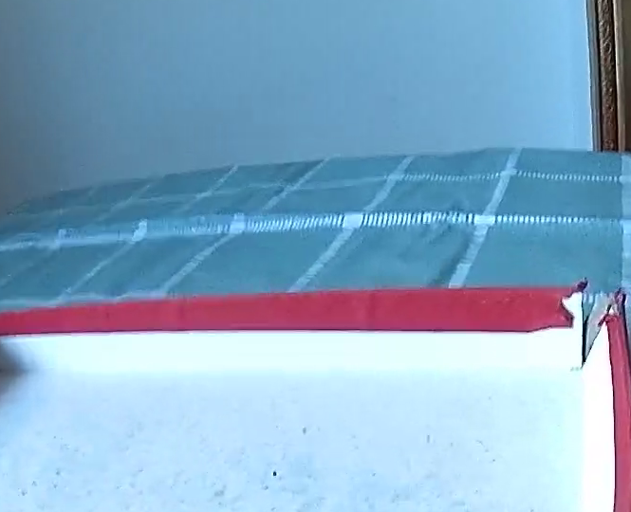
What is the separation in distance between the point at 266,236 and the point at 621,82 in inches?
18.59

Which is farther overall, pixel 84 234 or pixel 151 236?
pixel 84 234

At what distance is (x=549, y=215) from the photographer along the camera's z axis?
1.427 feet

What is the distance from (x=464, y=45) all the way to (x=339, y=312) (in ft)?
1.966

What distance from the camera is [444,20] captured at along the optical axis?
2.613ft

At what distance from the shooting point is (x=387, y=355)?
0.287 meters

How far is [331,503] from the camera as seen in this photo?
0.223m

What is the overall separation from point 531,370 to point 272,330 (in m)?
0.110

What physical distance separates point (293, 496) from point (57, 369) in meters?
0.172

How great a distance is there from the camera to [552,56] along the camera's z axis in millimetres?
788

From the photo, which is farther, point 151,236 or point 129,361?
point 151,236

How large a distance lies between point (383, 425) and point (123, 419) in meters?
0.114

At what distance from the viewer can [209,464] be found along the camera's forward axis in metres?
0.254

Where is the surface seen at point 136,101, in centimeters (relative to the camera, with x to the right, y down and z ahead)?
(-23.4, -20.3, 88.8)

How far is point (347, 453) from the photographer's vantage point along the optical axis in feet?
0.802

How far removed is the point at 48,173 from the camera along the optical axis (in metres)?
0.937

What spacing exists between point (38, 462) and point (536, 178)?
0.389m

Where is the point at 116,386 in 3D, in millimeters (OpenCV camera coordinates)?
(-94, 57, 317)

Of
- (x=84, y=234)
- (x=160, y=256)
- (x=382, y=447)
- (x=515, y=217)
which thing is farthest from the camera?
(x=84, y=234)

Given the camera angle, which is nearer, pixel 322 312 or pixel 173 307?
pixel 322 312

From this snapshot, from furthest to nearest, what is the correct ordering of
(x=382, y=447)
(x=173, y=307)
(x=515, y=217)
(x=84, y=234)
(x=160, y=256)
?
(x=84, y=234) > (x=160, y=256) > (x=515, y=217) > (x=173, y=307) > (x=382, y=447)

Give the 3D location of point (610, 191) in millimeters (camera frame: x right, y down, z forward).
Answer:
(202, -51, 466)

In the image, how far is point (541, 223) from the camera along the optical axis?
42.4 centimetres
